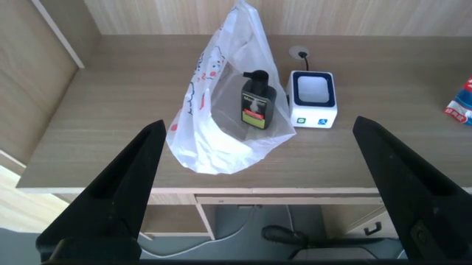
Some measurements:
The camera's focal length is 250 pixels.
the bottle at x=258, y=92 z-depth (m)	0.45
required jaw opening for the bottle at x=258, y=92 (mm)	66
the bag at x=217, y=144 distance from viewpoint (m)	0.40
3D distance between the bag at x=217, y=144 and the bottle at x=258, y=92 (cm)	13
